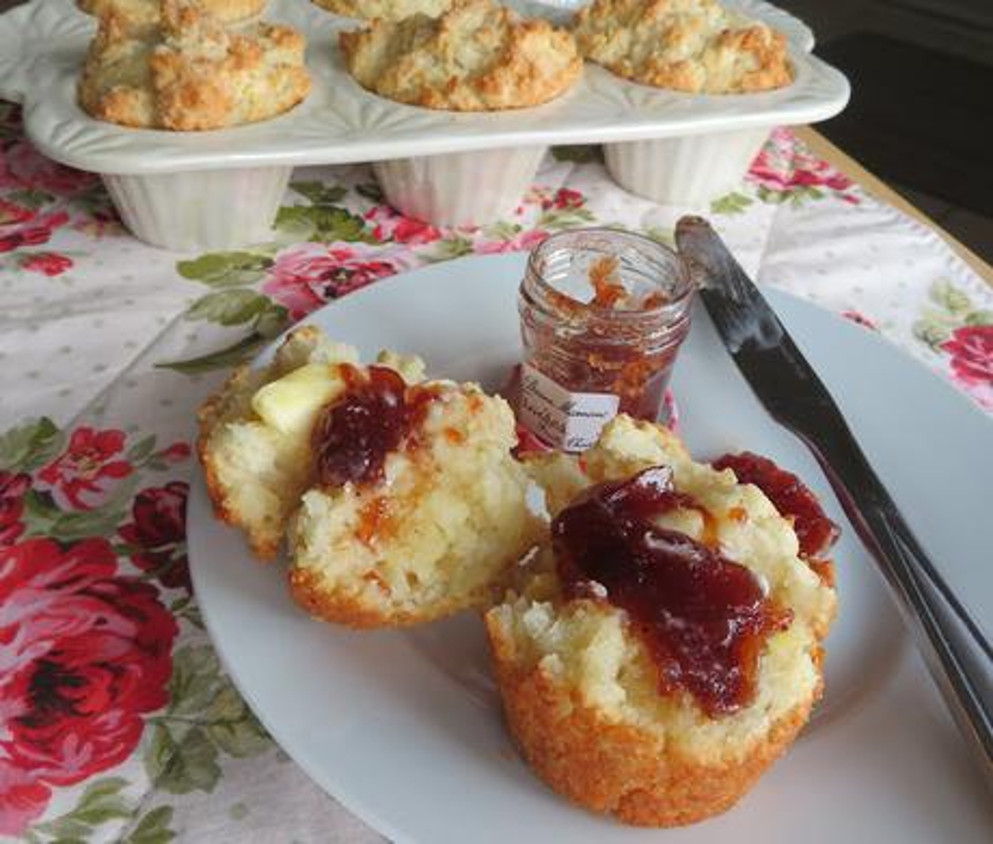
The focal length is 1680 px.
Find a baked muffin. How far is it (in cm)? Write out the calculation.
Position in the image: (659, 633)
Opposite edges: (655, 426), (659, 823)
Size in the image = √((659 - 655)² + (823 - 426)²) = 397 px
Physical size ≈ 8.0 cm
Distance from the camera = focal length × physical size / size in the image = 1680 × 8.0 / 397 = 33.9 cm
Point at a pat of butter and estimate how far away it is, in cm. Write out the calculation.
Position in the image: (296, 398)
Opposite edges: (262, 419), (337, 372)
Size in the image = √((337 - 262)² + (419 - 372)²) = 89 px
Physical size ≈ 2.0 cm
Distance from the camera = focal length × physical size / size in the image = 1680 × 2.0 / 89 = 37.8 cm
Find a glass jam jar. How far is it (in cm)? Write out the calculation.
Position in the image: (599, 333)
Opposite edges: (558, 447), (631, 234)
Size in the image = √((631 - 558)² + (447 - 234)²) = 225 px
Physical size ≈ 5.9 cm
Distance from the camera = focal length × physical size / size in the image = 1680 × 5.9 / 225 = 44.1 cm
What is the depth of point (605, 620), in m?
0.336
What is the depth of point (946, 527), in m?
0.415
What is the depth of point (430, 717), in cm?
35.3
